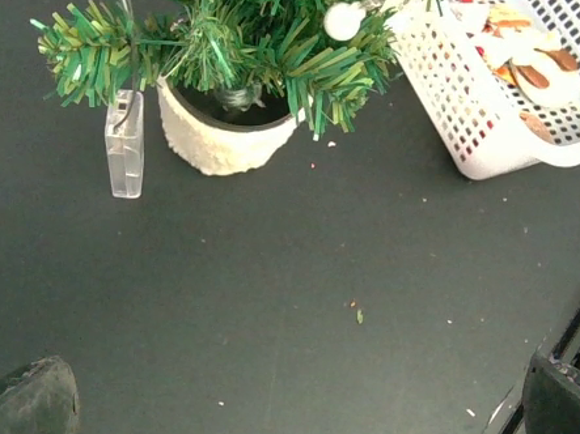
[request] To get to the white ball seen at x=343, y=18 in this view, which way must the pot seen at x=217, y=147 slide, left or right?
[reply] right
[request] For moving the pot seen at x=217, y=147 to the white ball seen at x=343, y=18, state the direction in the image: up or down.
[reply] up
[request] Moving the pot seen at x=217, y=147 so it sits at the white ball seen at x=343, y=18: farther from the camera, or closer to the camera?
[reply] closer
[request] Hey, quick question: would the white ball seen at x=343, y=18 be too wide for the gripper if the fingers open to 1 inch?
[reply] no
